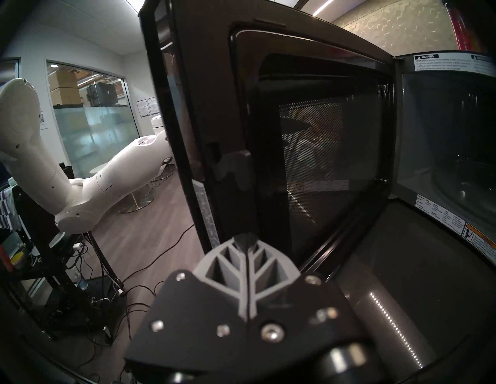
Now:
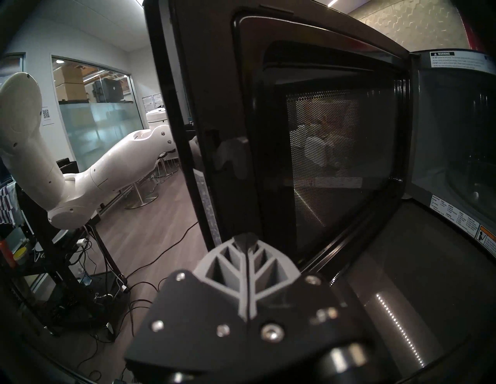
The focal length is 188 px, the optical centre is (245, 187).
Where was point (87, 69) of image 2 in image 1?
[81, 73]
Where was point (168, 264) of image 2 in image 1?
[164, 268]
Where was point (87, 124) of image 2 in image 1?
[82, 129]
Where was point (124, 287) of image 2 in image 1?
[120, 291]
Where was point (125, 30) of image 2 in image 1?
[119, 34]
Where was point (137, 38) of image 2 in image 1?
[132, 41]
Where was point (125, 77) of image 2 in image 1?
[119, 81]
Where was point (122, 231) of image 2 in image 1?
[118, 235]
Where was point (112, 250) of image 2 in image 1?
[108, 254]
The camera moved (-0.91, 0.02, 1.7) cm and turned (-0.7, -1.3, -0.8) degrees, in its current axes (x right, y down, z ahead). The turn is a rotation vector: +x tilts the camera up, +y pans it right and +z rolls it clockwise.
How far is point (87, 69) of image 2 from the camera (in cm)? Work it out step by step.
In image 1: (81, 73)
Lens distortion: too large to triangulate
Estimated depth ≈ 273.8 cm
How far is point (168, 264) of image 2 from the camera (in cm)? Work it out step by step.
In image 1: (164, 268)
Lens distortion: small
Corrected for the turn = (164, 268) rotated by (0.7, 1.3, 0.8) degrees = (168, 263)
Disparity in y = 263 - 264 = -1 px, too small to triangulate
Estimated depth ≈ 154.5 cm
